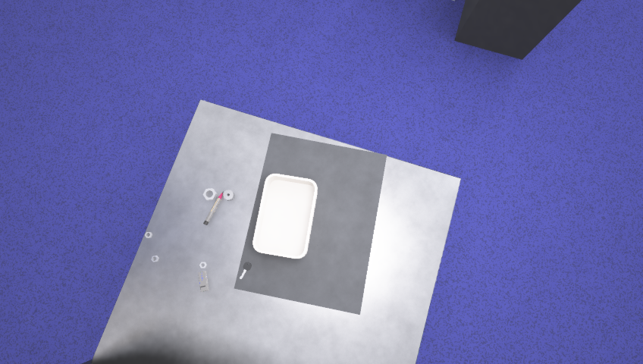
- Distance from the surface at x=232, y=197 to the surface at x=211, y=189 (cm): 6.5
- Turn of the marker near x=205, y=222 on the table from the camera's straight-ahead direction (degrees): 26
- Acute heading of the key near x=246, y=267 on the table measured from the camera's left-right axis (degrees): 62
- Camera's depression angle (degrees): 78
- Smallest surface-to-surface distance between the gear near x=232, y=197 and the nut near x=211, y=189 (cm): 2.1
